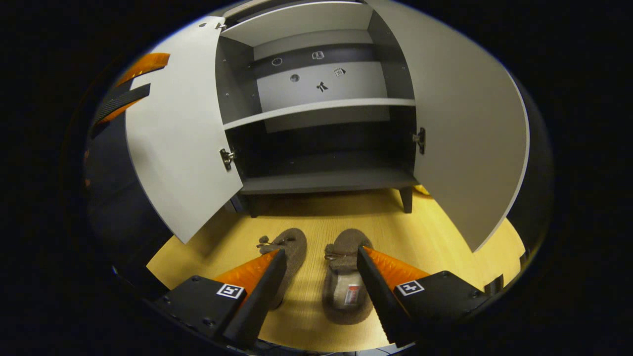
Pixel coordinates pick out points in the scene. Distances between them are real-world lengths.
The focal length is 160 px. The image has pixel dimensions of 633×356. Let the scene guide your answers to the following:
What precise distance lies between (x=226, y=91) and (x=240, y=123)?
0.537 feet

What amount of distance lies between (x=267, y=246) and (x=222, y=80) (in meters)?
0.50

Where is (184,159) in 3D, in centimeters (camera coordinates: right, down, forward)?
(-25.9, -4.9, 21.8)

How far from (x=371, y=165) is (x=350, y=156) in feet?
0.35

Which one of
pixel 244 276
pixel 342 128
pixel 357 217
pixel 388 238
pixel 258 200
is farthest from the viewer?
pixel 342 128

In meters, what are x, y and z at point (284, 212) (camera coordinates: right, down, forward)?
(-0.104, 0.109, 0.475)

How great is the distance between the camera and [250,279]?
0.09 m

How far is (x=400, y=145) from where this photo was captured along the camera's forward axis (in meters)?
0.41

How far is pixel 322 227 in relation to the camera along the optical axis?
397mm

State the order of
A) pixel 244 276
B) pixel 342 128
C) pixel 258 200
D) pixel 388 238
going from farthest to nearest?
pixel 342 128
pixel 258 200
pixel 388 238
pixel 244 276

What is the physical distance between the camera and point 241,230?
0.41 metres

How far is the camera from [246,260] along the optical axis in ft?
1.00

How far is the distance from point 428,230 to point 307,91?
0.63m

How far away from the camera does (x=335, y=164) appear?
0.46m

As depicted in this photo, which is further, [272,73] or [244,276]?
[272,73]

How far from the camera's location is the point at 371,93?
0.46 meters

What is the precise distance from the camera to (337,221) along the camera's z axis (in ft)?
1.34

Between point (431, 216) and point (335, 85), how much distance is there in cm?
57.4

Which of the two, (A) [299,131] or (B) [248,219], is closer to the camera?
(B) [248,219]

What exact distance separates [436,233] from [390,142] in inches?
15.38

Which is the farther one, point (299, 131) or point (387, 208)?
point (299, 131)

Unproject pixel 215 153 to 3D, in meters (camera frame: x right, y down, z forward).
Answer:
(-0.239, -0.078, 0.306)

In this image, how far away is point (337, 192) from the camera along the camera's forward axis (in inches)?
21.23
